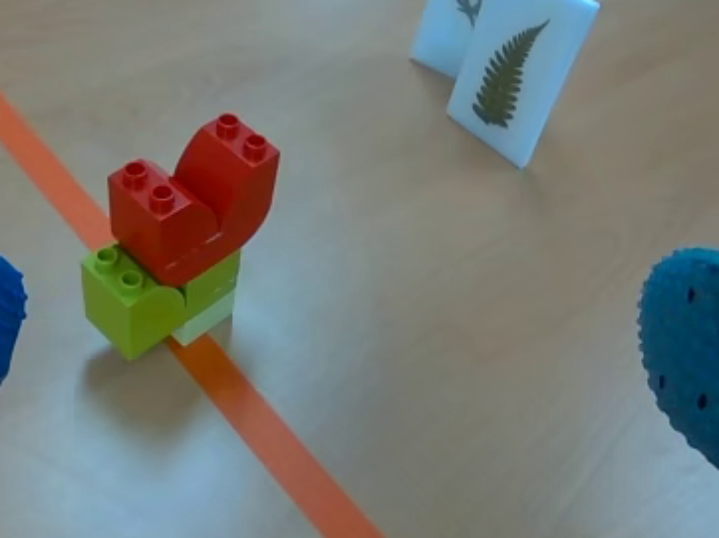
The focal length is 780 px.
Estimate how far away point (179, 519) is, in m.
0.306
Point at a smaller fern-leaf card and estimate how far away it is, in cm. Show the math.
Pixel: (505, 72)
Opposite edges: (488, 121), (523, 30)
Size in pixels = √((523 - 488)² + (121 - 30)²) = 97 px
True size ≈ 5.8 cm
Distance from the camera = focal length × true size / size in pixels = 780 × 5.8 / 97 = 46.6 cm
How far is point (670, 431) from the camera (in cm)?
36.2
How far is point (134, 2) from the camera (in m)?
0.534
